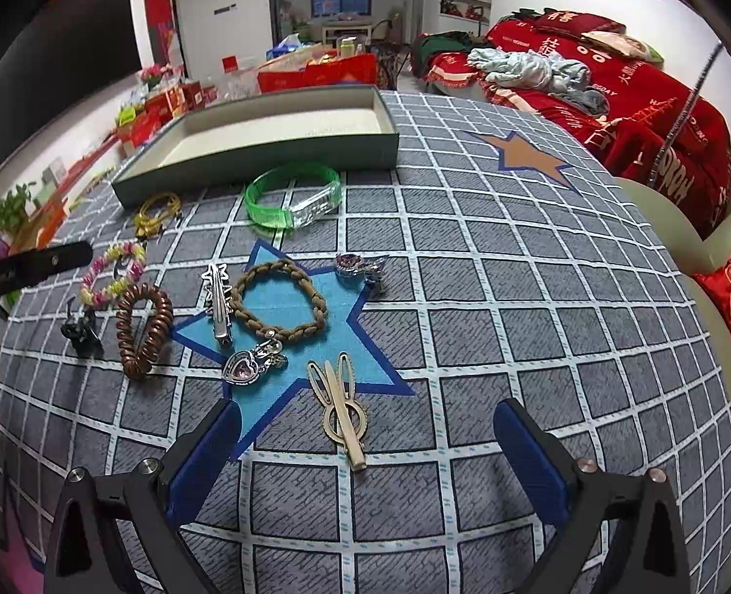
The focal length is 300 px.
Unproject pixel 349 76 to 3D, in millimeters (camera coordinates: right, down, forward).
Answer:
(-48, -656, 712)

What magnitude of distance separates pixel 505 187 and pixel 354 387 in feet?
0.739

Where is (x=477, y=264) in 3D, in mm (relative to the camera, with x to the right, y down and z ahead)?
(71, -21, 182)

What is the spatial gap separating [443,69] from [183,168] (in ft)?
7.588

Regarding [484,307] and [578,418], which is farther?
[484,307]

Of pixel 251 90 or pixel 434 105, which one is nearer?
pixel 434 105

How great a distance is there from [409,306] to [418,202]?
99 millimetres

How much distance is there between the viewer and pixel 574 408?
12.3cm

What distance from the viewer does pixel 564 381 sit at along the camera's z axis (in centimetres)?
13.2

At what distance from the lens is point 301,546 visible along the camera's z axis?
8.9 centimetres

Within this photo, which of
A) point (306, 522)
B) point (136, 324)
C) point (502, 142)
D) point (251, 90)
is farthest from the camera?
point (251, 90)

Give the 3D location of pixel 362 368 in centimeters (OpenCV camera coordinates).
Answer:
(-0.2, 3.4, 13.9)

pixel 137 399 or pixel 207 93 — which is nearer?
pixel 137 399

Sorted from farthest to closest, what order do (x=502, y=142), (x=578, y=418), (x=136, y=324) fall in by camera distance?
(x=502, y=142) > (x=136, y=324) > (x=578, y=418)

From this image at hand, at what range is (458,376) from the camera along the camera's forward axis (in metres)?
0.137

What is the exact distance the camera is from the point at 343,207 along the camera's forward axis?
0.215 meters

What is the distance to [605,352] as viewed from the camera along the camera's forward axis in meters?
0.142

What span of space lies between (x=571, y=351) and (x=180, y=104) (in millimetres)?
2985

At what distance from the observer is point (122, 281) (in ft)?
0.536

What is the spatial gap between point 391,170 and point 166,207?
21.2 cm

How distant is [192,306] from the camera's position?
161mm

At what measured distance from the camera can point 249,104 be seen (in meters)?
0.345

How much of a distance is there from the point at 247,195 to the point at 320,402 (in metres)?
0.162
